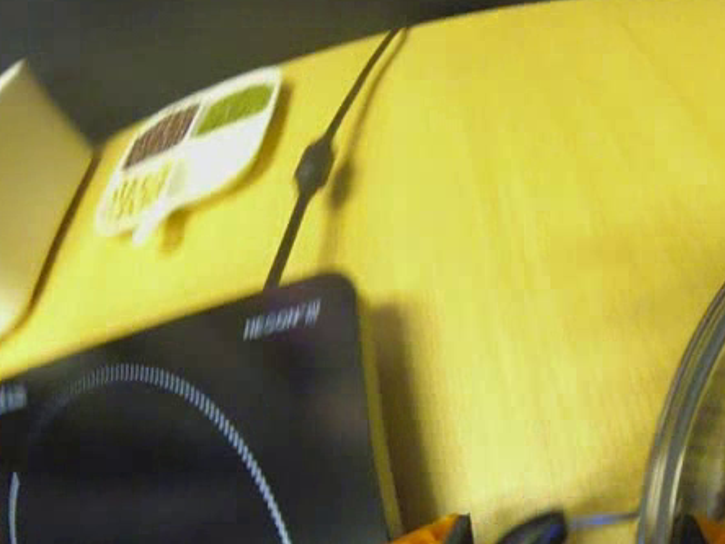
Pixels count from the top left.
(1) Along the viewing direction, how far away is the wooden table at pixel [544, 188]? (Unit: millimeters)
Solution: About 253 mm from the camera.
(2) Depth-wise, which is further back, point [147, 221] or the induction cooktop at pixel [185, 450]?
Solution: My answer is point [147, 221].
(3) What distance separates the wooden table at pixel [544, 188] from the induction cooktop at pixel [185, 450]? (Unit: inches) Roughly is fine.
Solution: approx 8 in
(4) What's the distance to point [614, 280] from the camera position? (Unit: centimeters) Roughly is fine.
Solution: That's 21 cm.
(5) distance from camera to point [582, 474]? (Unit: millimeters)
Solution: It's roughly 166 mm from the lens.
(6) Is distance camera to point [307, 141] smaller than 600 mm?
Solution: yes
